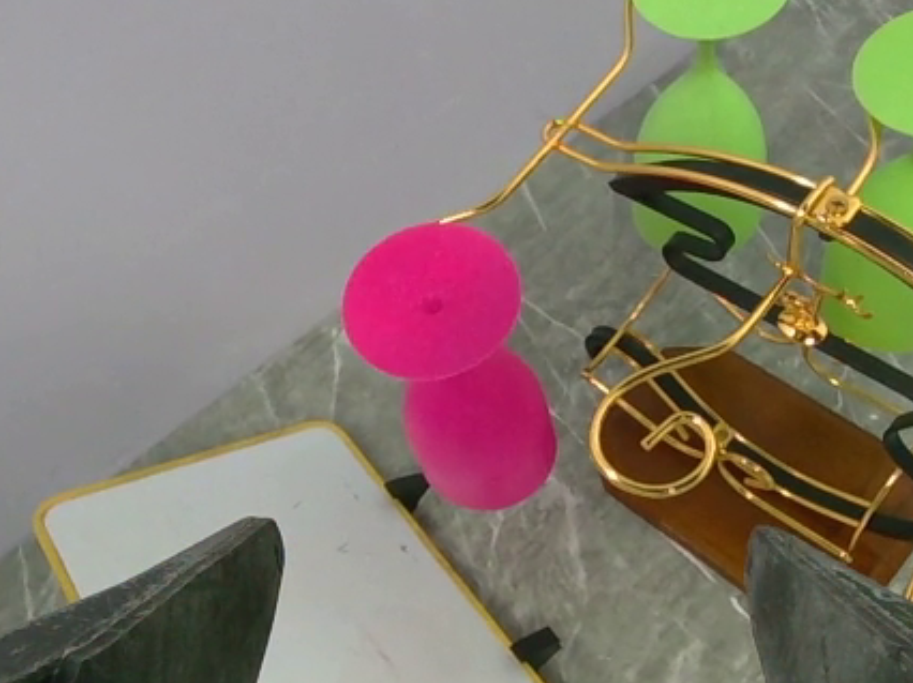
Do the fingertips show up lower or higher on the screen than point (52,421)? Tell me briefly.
In the camera image, the fingertips appear lower than point (52,421).

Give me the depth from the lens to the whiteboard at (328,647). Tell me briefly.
Estimated at 49.0 centimetres.

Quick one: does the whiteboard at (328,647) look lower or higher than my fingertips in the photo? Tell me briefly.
In the photo, the whiteboard at (328,647) appears lower than the fingertips.

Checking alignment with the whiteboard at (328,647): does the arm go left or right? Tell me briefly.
Hmm, left.

